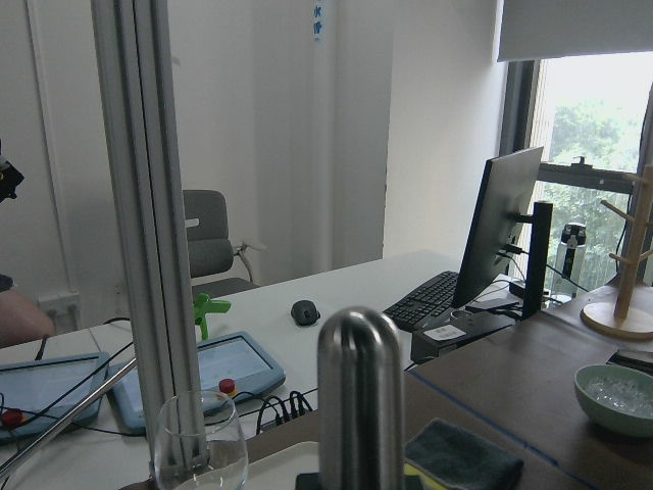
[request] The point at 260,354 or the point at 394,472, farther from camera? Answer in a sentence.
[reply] Of the point at 260,354 and the point at 394,472, the one farther from the camera is the point at 260,354.
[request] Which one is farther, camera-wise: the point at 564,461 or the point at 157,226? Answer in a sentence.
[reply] Of the point at 564,461 and the point at 157,226, the one farther from the camera is the point at 564,461.
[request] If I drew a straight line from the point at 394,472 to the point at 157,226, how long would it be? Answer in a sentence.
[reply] As the crow flies, the point at 394,472 to the point at 157,226 is 0.380 meters.
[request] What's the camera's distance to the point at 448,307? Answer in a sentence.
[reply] As far as I can tell, the point at 448,307 is 1.089 meters from the camera.
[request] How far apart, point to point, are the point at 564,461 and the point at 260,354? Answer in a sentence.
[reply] The straight-line distance between the point at 564,461 and the point at 260,354 is 0.521 meters.
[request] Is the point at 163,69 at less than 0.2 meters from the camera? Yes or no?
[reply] No.
